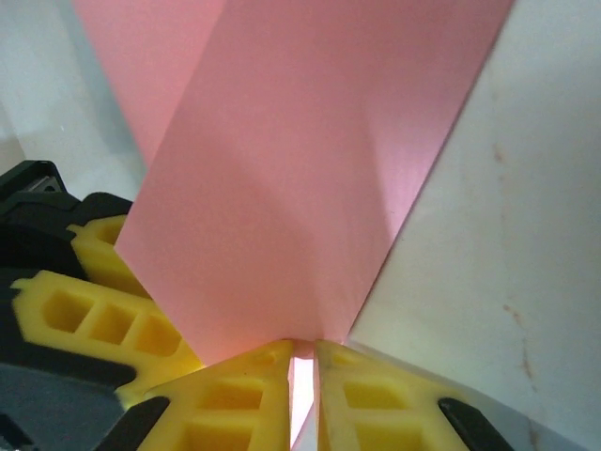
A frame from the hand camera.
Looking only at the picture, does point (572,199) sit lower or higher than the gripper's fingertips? Higher.
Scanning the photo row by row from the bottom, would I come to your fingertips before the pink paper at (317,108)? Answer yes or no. Yes.
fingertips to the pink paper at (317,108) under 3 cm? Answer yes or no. No.
